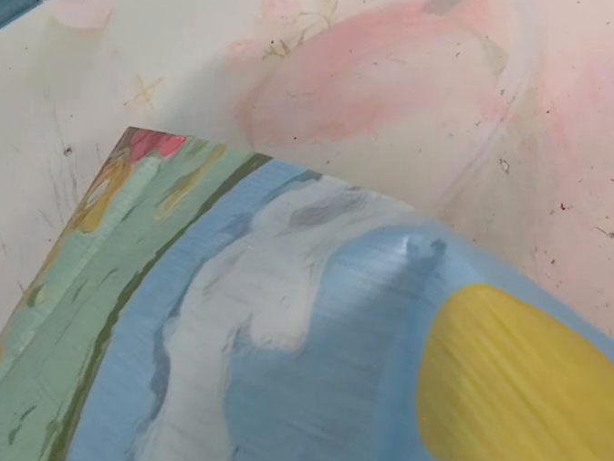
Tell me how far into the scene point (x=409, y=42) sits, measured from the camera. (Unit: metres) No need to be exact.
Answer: 0.36 m, roughly.
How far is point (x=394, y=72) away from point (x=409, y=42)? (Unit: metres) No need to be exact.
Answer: They're about 0.02 m apart.
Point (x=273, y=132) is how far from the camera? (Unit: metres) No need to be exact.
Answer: 0.37 m from the camera.
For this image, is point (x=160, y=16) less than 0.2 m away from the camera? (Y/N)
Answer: N
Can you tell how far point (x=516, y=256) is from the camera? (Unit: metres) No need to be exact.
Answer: Somewhere near 0.30 m.
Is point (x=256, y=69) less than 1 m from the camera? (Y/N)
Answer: Y
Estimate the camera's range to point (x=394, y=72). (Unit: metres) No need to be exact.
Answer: Roughly 0.35 m.
